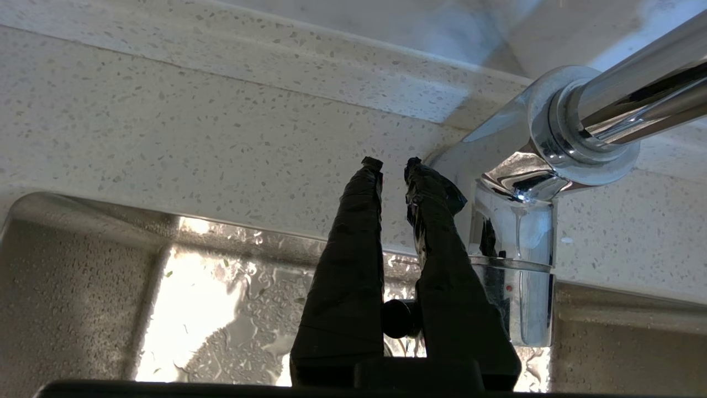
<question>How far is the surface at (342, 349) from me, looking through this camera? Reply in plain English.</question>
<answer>Roughly 7.2 centimetres from the viewpoint.</answer>
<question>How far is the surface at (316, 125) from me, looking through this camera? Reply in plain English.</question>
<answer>Roughly 21.6 centimetres from the viewpoint.</answer>
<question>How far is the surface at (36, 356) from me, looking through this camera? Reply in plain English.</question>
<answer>Roughly 23.3 centimetres from the viewpoint.</answer>
